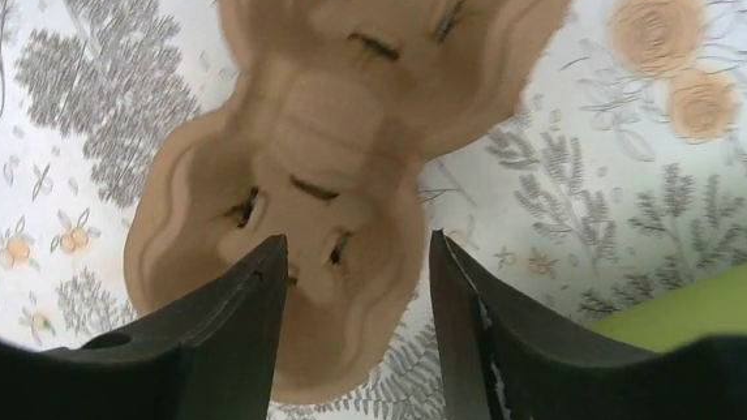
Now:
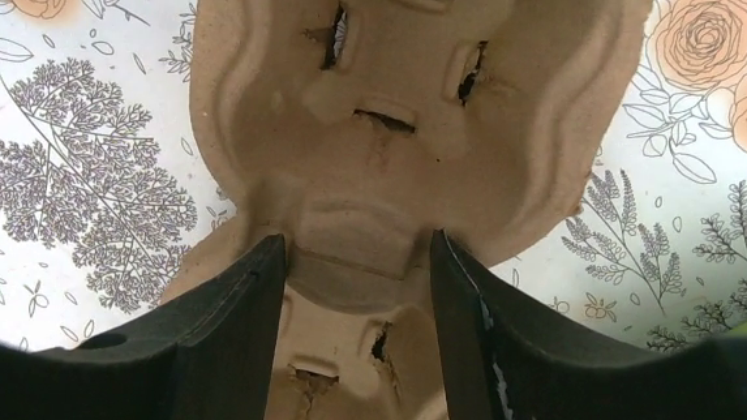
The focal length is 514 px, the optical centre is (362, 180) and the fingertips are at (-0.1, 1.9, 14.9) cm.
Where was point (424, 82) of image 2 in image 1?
[411, 17]
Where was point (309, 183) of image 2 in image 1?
[304, 67]
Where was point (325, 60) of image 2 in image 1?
out of view
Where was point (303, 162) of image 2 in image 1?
[301, 54]
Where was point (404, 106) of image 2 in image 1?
[392, 35]
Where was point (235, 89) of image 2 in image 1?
out of view
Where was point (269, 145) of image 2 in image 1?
[277, 32]
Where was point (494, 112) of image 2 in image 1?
[462, 37]
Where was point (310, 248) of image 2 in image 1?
[292, 113]
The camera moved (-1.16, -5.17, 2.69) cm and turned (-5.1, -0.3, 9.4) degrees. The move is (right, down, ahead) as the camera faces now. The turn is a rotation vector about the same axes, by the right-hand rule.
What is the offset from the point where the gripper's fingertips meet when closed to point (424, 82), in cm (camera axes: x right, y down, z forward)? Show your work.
Match in image 1: (411, 17)
Lens distortion: small
Without the rotation = (411, 17) rotated by (5.1, 0.3, -9.4) degrees = (383, -41)
Parallax in y = -41 - 82 = -123 px
Pixels from centre = -41 - 180 = -221 px
Depth = (focal length * move down - pixels from centre * move ahead) / parallax = (514 * (-5.17) - (-221) * 2.69) / (-123) = (-2657.38 - (-594.49)) / (-123) = -2062.89 / (-123) = 16.8 cm
Right of the camera = (x - centre x) * depth / focal length = (424 - 362) * 16.8 / 514 = 2.0 cm
Down from the camera = (y - centre y) * depth / focal length = (82 - 180) * 16.8 / 514 = -3.2 cm
From the fingertips = (right, down, depth) - fingertips = (2.0, -3.2, 16.8) - (-0.1, 1.9, 14.9) = (2.1, -5.1, 1.9) cm
Between the fingers? no
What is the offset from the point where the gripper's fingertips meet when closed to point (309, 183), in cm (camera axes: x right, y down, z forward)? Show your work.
Match in image 1: (304, 67)
Lens distortion: small
Without the rotation = (304, 67) rotated by (5.1, 0.3, -9.4) degrees = (284, 29)
Parallax in y = 29 - 183 = -154 px
Pixels from centre = 29 - 180 = -151 px
Depth = (focal length * move down - pixels from centre * move ahead) / parallax = (514 * (-5.17) - (-151) * 2.69) / (-154) = (-2657.38 - (-406.19)) / (-154) = -2251.19 / (-154) = 14.6 cm
Right of the camera = (x - centre x) * depth / focal length = (309 - 362) * 14.6 / 514 = -1.5 cm
Down from the camera = (y - centre y) * depth / focal length = (183 - 180) * 14.6 / 514 = 0.1 cm
From the fingertips = (right, down, depth) - fingertips = (-1.5, 0.1, 14.6) - (-0.1, 1.9, 14.9) = (-1.4, -1.8, -0.3) cm
Between the fingers? maybe
